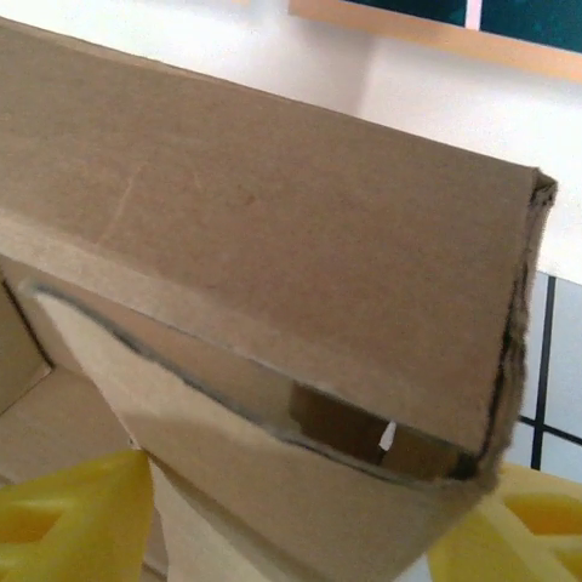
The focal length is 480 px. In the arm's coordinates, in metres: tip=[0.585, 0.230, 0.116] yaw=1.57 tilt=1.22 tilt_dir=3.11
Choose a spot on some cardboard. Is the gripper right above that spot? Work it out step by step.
Cardboard: pixel (349, 254)
Spot straight below the gripper: (280, 472)
Offset right in the picture ≈ 0.005 m
Offset up in the picture ≈ 0.008 m
Picture right, in the arm's axes = (cos(yaw), sin(yaw)) = (cos(1.57), sin(1.57)) = (0.001, 1.000)
Picture up, in the arm's axes = (-sin(yaw), cos(yaw)) = (-1.000, 0.001)
Move = offset right × picture right + offset up × picture up = 0.005 × (0.001, 1.000) + 0.008 × (-1.000, 0.001) = (-0.008, 0.005) m
New position = tip + move = (0.585, 0.230) + (-0.008, 0.005) = (0.577, 0.235) m
Distance to move = √((-0.008)² + 0.005²) = 0.009 m
Lined up (within 0.02 m)? 0.009 < 0.02, so yes
